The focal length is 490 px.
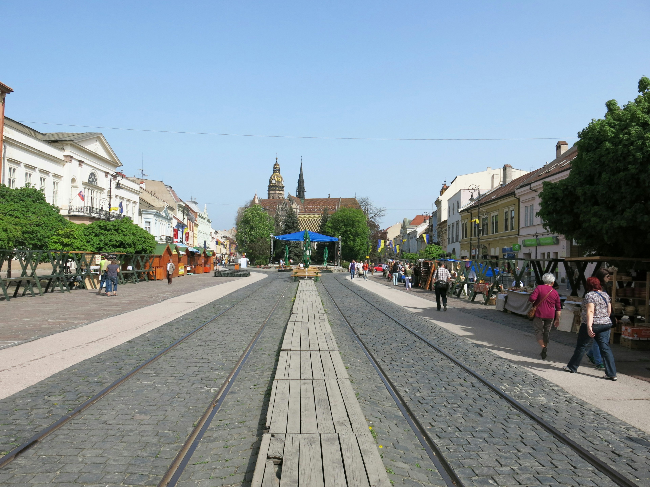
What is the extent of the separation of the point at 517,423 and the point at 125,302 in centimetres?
1678

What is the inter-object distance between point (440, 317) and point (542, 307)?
20.9ft

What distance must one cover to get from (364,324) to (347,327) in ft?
2.71

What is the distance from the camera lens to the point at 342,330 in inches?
473

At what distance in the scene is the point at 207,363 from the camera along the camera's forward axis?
7930 millimetres

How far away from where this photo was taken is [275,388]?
18.4ft

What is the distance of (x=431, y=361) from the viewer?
8.44 m

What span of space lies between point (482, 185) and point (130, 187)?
1679 inches

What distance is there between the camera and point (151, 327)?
40.1 feet

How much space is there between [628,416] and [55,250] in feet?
78.0

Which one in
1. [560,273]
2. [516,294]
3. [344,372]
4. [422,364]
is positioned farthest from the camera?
[560,273]

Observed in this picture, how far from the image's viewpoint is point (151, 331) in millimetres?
11484

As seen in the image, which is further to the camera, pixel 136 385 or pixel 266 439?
pixel 136 385

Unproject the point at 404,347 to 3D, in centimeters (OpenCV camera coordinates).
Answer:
(158, 207, 969)

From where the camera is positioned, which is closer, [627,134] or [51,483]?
[51,483]

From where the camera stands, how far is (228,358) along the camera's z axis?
837 centimetres

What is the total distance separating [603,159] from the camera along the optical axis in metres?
11.9

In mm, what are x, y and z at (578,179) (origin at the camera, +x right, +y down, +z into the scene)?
(6765, -1700, 13000)

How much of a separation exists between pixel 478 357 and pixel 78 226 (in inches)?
1007

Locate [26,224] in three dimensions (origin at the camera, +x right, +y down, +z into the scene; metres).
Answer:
(-13.75, -0.89, 22.47)

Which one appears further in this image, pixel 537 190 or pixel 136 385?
pixel 537 190

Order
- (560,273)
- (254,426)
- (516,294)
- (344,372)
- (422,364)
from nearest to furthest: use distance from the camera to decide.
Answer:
1. (254,426)
2. (344,372)
3. (422,364)
4. (516,294)
5. (560,273)

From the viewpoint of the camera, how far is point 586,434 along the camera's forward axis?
4.95m
